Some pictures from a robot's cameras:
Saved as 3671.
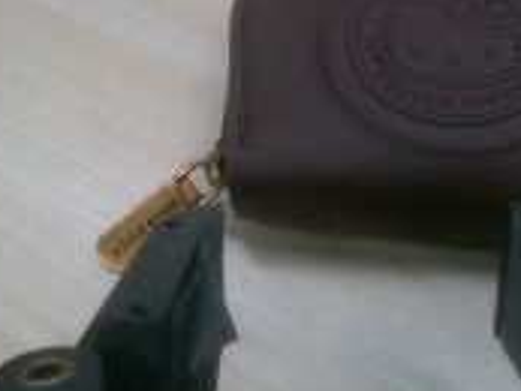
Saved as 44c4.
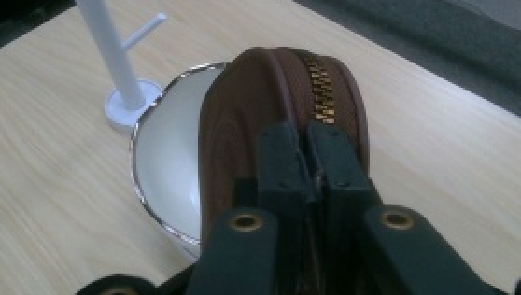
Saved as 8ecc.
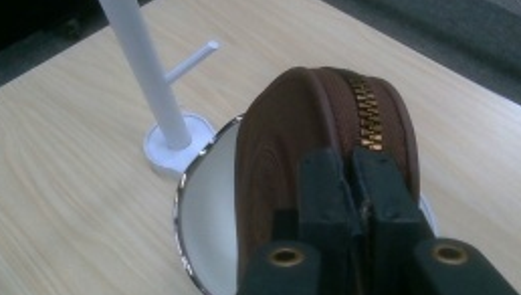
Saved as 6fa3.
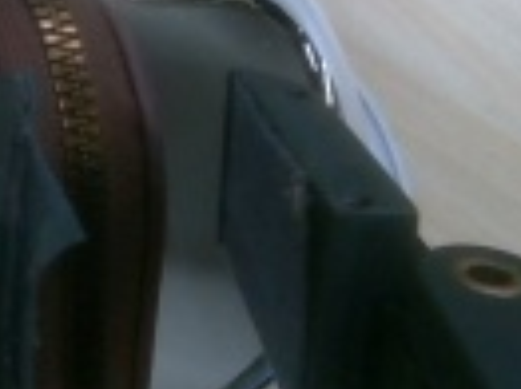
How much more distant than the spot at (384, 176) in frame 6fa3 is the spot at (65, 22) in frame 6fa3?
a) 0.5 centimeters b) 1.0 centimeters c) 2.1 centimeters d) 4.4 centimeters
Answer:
c
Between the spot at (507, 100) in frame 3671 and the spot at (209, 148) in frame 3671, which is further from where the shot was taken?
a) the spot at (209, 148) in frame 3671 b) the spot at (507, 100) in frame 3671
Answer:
a
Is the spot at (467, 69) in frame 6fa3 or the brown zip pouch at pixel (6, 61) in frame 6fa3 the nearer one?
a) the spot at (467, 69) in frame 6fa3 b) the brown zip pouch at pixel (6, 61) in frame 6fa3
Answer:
b
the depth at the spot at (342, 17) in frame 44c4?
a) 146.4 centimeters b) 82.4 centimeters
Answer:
a
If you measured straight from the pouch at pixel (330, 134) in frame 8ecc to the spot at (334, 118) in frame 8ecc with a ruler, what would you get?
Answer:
0.8 centimeters
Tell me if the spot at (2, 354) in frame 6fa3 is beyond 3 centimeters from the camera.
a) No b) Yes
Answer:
b
